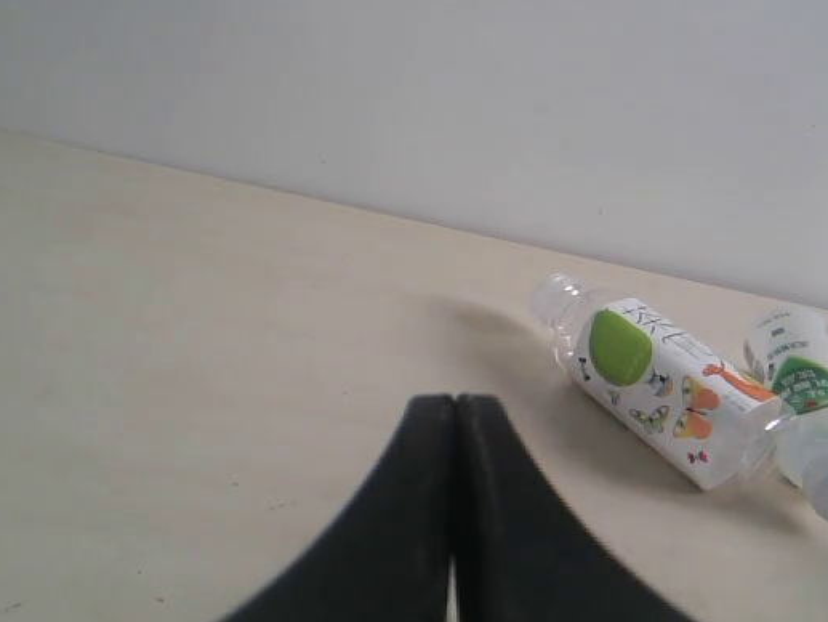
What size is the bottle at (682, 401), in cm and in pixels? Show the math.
Physical size ≈ 20.3 cm
Edges: (533, 296), (767, 462)
Size in pixels = √((767 − 533)² + (462 − 296)²) = 287 px
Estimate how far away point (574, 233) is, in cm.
75.1
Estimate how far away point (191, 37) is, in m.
0.65
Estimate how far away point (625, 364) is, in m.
0.48
